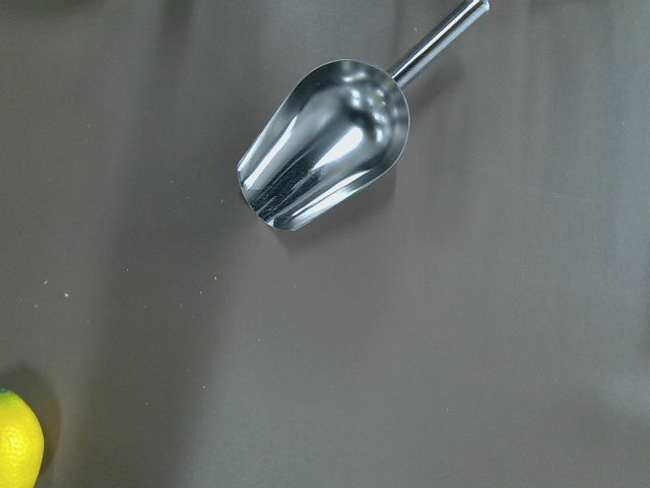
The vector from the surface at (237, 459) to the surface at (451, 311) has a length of 0.21 m.
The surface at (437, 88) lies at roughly 0.40 m from the camera.
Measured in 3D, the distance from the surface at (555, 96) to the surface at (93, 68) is 0.39 m.
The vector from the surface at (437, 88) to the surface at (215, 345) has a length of 0.28 m.
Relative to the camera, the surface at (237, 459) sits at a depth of 0.37 m.
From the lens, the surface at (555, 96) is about 0.41 m away.
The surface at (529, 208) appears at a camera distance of 0.40 m.
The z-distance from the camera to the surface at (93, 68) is 0.39 m.
